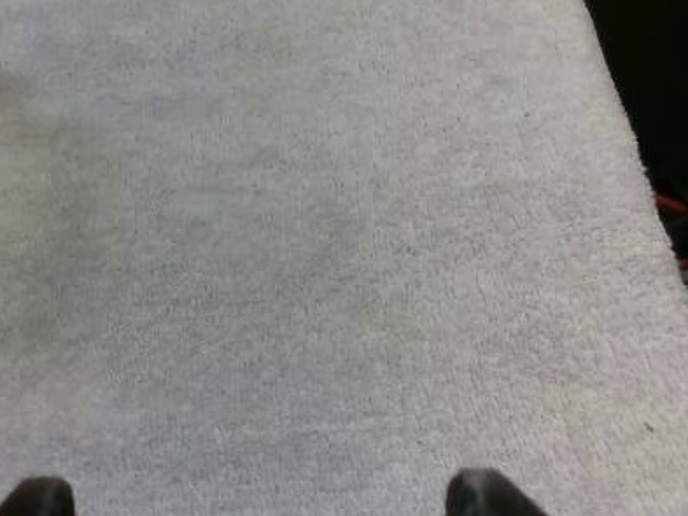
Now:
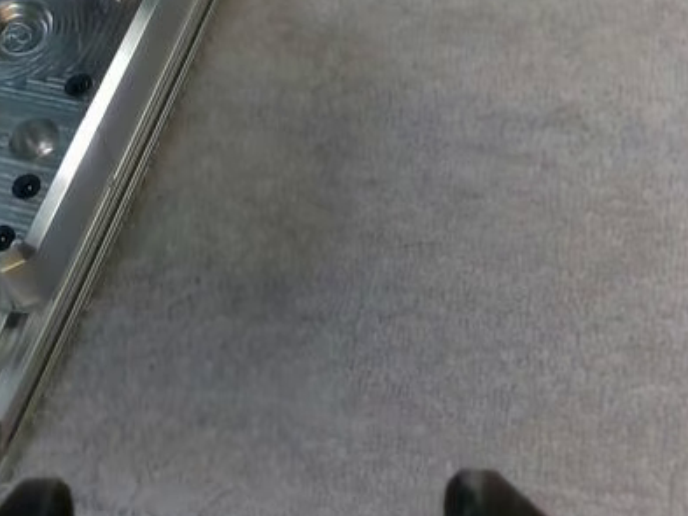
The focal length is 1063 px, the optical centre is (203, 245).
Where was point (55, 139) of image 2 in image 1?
out of view
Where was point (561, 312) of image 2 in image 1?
[289, 294]
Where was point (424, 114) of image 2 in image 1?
[150, 172]
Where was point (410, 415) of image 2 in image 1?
[175, 398]
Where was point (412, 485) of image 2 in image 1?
[186, 453]
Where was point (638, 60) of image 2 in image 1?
[314, 109]
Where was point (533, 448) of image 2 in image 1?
[285, 401]
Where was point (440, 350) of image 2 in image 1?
[193, 343]
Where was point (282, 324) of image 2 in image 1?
[49, 351]
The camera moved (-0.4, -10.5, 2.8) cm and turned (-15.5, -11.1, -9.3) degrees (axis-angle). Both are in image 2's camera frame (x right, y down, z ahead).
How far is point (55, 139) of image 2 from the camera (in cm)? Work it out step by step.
Same point in image 1: out of view, so can't triangulate
Depth by eye ≈ 38.0 cm
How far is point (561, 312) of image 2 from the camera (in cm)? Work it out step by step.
Same point in image 1: (289, 294)
Lens distortion: small
Without the rotation = (289, 294) rotated by (15.5, 11.1, 9.3) degrees = (522, 31)
Shift in y = 31 − 312 = -281 px
Pixels from centre = 31 − 245 = -214 px
Depth = (focal length × move down − pixels from centre × move ahead) / shift = (1063 × (-10.5) − (-214) × 2.8) / (-281) = (-11161.5 − (-599.2)) / (-281) = -10562.3 / (-281) = 37.6 cm
